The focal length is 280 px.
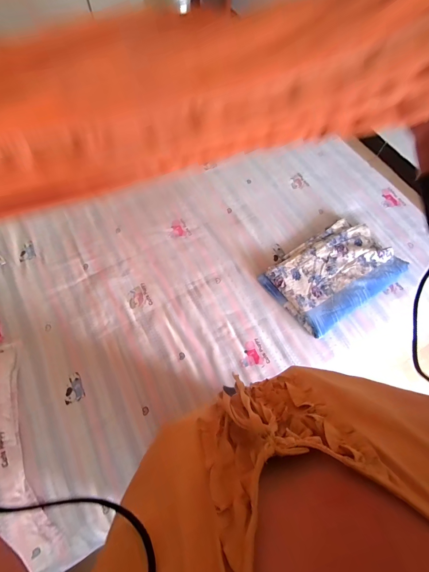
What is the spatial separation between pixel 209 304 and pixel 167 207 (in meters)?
0.51

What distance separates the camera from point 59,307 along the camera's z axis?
1.06 metres

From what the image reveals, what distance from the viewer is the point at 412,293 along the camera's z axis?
108.9 centimetres

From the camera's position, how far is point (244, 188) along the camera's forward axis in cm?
134.3

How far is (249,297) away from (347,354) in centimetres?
41.0

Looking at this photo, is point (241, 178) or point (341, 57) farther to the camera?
point (241, 178)

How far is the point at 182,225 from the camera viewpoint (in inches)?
48.01

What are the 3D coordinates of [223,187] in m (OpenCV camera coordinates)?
(0.041, -0.475, 1.331)

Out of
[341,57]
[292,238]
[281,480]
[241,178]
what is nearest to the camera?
[281,480]

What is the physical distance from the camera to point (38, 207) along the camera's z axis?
21.8 centimetres

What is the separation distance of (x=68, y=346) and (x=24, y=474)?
39.0 cm

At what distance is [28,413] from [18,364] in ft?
0.55

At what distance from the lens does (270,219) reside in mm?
1255

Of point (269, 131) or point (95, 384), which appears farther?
point (95, 384)

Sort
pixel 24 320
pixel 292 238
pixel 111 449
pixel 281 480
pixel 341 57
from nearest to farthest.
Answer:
pixel 281 480 < pixel 341 57 < pixel 111 449 < pixel 24 320 < pixel 292 238

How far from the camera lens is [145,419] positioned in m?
0.90

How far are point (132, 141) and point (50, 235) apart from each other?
3.827 ft

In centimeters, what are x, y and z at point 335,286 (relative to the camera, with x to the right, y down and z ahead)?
(46.4, 0.2, 105.5)

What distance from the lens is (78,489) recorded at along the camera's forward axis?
0.82 meters

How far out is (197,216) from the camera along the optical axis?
1.24 meters

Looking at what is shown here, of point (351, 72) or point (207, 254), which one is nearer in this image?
point (351, 72)

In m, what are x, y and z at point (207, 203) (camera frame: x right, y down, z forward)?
(-0.033, -0.382, 1.277)

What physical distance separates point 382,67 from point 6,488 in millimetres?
1148
